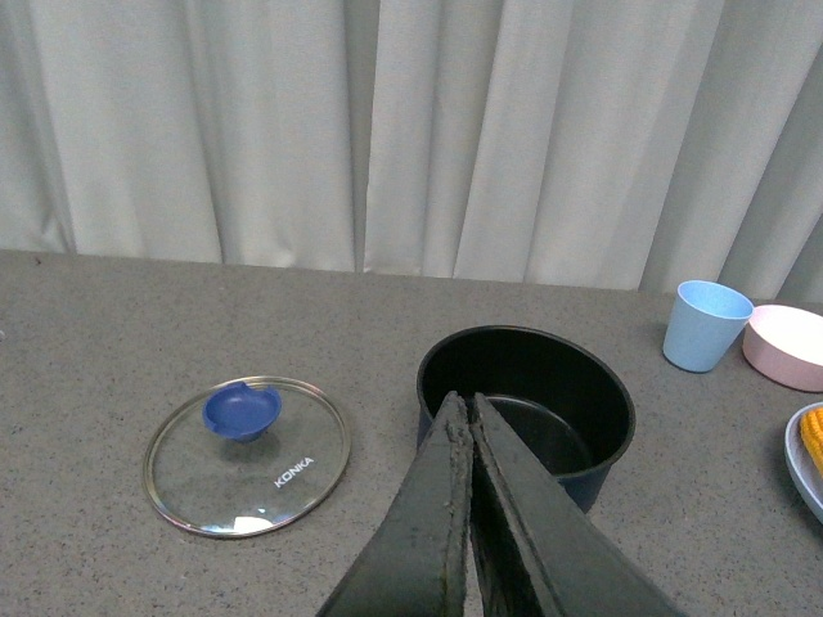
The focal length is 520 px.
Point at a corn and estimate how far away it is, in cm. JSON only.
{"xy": [813, 420], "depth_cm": 47.2}
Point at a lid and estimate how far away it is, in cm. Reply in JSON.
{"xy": [221, 482], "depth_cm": 41.3}
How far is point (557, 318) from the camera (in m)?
0.656
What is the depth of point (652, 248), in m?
0.726
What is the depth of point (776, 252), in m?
0.698
